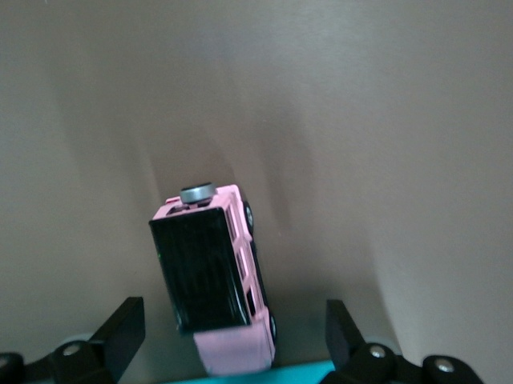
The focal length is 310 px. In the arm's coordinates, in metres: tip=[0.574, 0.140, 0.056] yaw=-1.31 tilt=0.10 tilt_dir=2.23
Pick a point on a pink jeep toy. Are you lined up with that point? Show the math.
Pink jeep toy: at (202, 230)
Where the gripper would land: (238, 305)
Offset right in the picture ≈ -0.015 m
Offset up in the picture ≈ 0.043 m
Picture right, in the arm's axes = (cos(yaw), sin(yaw)) = (cos(-1.31), sin(-1.31)) = (0.258, -0.966)
Picture up, in the arm's axes = (-sin(yaw), cos(yaw)) = (0.966, 0.258)
Move = offset right × picture right + offset up × picture up = -0.015 × (0.258, -0.966) + 0.043 × (0.966, 0.258) = (0.038, 0.026) m
Goal = tip + move = (0.574, 0.140) + (0.038, 0.026) = (0.612, 0.166) m
Length of the move = √(0.038² + 0.026²) = 0.046 m
Lined up (within 0.02 m)? 0.046 ≥ 0.02, so no
